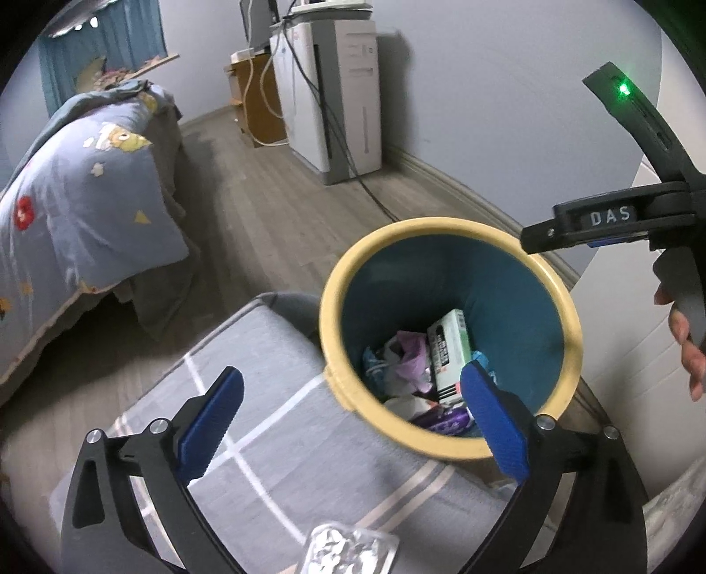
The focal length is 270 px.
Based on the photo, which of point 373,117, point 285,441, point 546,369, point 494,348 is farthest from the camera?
point 373,117

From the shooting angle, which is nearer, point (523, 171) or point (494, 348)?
point (494, 348)

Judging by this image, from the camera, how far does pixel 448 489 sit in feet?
0.519

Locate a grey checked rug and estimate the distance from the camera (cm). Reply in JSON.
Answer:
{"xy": [282, 463], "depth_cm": 18.5}

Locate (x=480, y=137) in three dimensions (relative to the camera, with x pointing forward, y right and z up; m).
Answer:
(0.559, 0.326, 0.393)

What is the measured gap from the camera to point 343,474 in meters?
0.178

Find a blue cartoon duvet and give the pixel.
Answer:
[83,194]

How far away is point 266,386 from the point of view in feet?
0.746

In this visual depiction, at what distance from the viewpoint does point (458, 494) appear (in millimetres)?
155

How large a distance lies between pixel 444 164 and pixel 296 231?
1.594 feet

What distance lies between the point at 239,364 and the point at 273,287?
1.268 feet

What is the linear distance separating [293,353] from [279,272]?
1.399 ft

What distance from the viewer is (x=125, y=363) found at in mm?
491

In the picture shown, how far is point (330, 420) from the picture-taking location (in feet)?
0.673

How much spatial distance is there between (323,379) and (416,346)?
212 mm

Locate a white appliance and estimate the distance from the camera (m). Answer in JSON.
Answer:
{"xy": [344, 97], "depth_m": 0.671}

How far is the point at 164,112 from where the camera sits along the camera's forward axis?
2.889 feet

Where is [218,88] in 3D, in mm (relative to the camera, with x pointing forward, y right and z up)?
(1978, -1401, 2104)

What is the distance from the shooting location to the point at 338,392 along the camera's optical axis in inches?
7.77

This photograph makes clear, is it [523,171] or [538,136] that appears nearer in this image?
[538,136]
